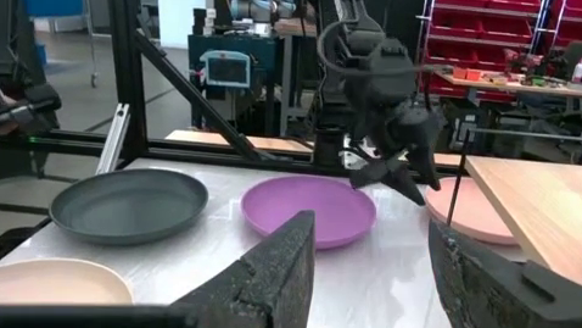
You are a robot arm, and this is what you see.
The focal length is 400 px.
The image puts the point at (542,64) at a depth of 2942 mm.
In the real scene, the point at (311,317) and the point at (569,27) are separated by 4328 mm, point to point.
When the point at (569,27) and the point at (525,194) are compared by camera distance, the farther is the point at (569,27).
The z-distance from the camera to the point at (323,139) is 712 mm.
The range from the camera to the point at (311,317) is 404 mm.
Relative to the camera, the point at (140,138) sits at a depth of 735 mm.
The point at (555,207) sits 331 mm from the camera.
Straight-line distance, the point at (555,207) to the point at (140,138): 651 mm.
